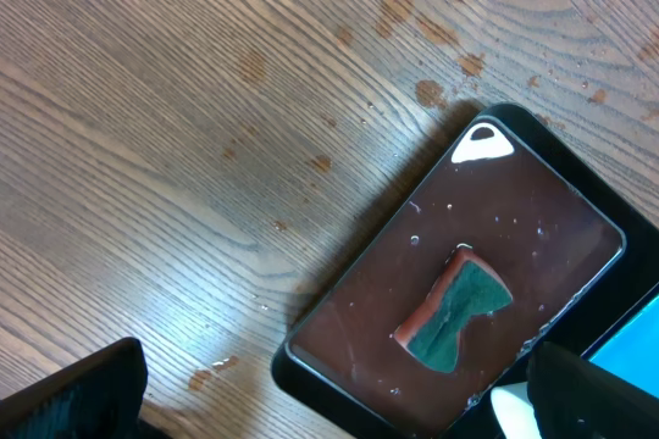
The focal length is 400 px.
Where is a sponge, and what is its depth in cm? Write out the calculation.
Position in the image: (468, 293)
Edges: (414, 357), (489, 269)
Apparent size = sqrt((489 - 414)^2 + (357 - 269)^2) = 116 px
Real size: about 9.3 cm
Depth = focal length * real size / apparent size = 400 * 9.3 / 116 = 32.1 cm
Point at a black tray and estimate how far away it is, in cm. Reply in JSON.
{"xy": [587, 324], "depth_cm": 31.4}
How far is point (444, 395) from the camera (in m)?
0.353
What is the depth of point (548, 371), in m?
0.088
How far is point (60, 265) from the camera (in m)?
0.325
